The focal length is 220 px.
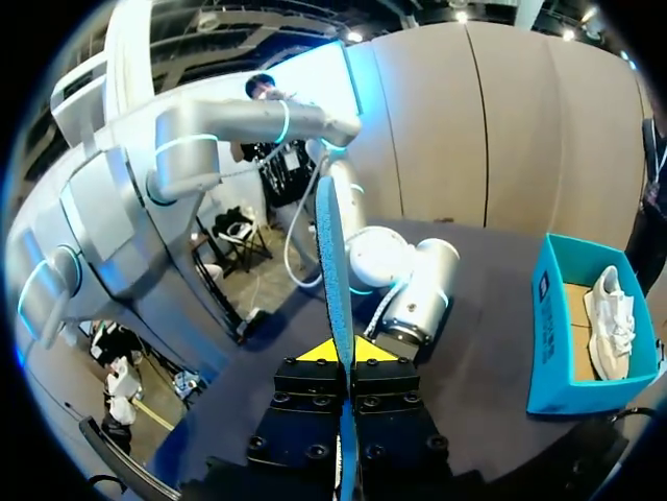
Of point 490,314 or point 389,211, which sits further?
point 389,211

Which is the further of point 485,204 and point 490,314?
point 485,204

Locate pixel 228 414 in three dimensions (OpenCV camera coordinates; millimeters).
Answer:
(-261, 345, 333)

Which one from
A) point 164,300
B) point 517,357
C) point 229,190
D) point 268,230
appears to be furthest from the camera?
point 268,230

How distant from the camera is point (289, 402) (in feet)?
0.225

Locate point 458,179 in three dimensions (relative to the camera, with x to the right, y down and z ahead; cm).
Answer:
(88.0, -62.2, 152.0)

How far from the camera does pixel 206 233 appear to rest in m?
2.189

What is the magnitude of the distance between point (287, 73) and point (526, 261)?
198.1 centimetres

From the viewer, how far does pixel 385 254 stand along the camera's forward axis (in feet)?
1.202

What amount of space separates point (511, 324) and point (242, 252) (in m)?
2.766

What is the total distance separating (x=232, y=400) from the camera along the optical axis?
0.364 metres

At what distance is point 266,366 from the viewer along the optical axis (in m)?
0.434

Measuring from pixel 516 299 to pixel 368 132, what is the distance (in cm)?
186.4

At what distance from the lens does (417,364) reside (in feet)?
1.218

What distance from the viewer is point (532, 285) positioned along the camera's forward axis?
1.373 feet

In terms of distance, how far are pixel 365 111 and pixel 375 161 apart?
500 millimetres

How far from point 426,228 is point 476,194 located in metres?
1.113

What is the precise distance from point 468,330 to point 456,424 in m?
0.203

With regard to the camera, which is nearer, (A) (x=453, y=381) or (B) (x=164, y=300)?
(A) (x=453, y=381)

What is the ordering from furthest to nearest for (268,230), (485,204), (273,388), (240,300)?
1. (268,230)
2. (240,300)
3. (485,204)
4. (273,388)

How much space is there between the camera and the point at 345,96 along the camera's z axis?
1.308 m

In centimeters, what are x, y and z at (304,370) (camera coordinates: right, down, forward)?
(-1.8, 4.7, 8.2)

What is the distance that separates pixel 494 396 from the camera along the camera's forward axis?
0.873 ft
